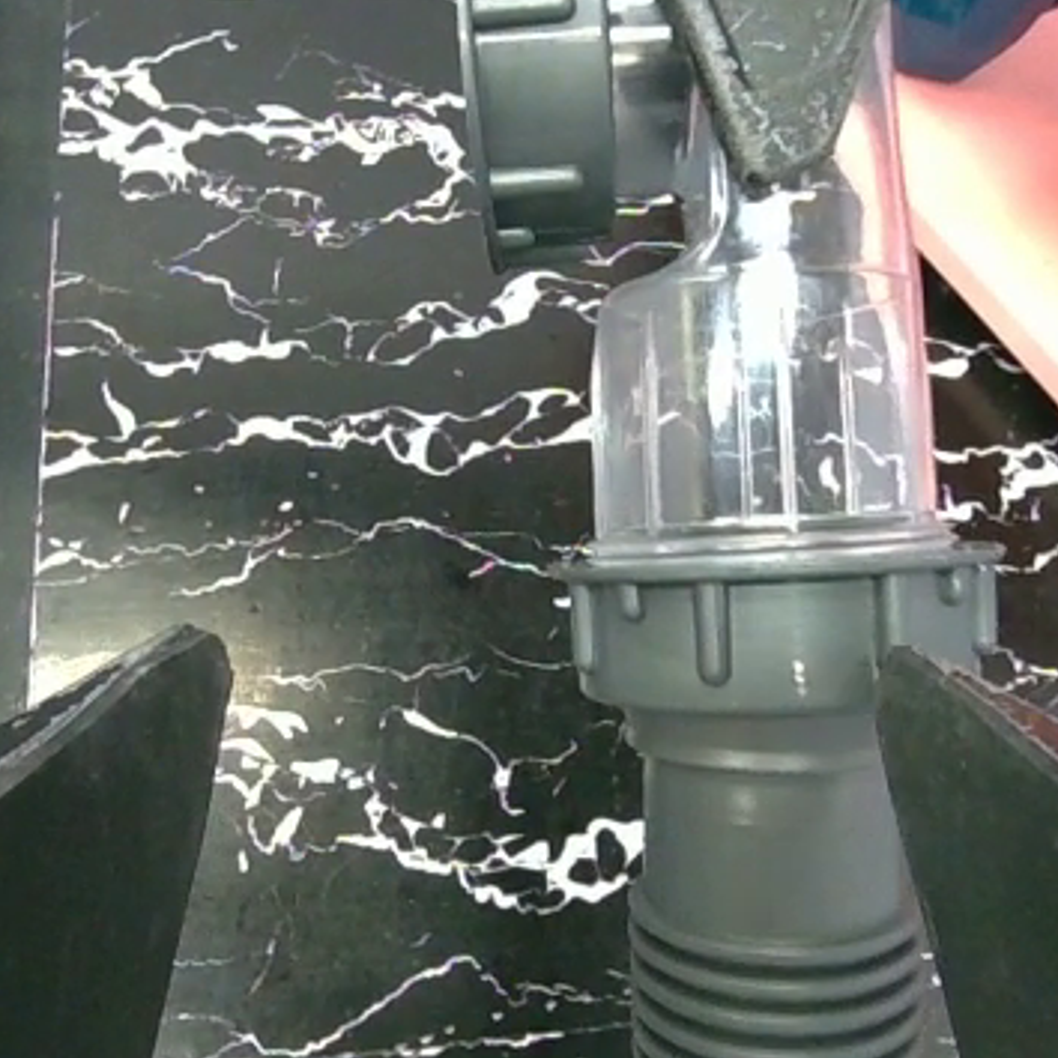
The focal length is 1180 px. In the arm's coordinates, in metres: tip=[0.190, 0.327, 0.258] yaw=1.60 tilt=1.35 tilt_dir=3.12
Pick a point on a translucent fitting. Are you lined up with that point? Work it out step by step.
Translucent fitting: at (763, 410)
Going straight down, the gripper lands at: (356, 924)
Error right in the picture: about 0.029 m
Error up in the picture: about 0.036 m
Picture right, in the arm's axes = (cos(yaw), sin(yaw)) = (cos(1.60), sin(1.60)) = (-0.029, 1.000)
Picture up, in the arm's axes = (-sin(yaw), cos(yaw)) = (-1.000, -0.029)
Move = error right * picture right + error up * picture up = 0.029 * (-0.029, 1.000) + 0.036 * (-1.000, -0.029) = (-0.037, 0.028) m
Goal = tip + move = (0.190, 0.327) + (-0.037, 0.028) = (0.153, 0.355) m
Distance to move = sqrt((-0.037)^2 + 0.028^2) = 0.046 m
Lined up (within 0.02 m)? 0.046 >= 0.02, so no
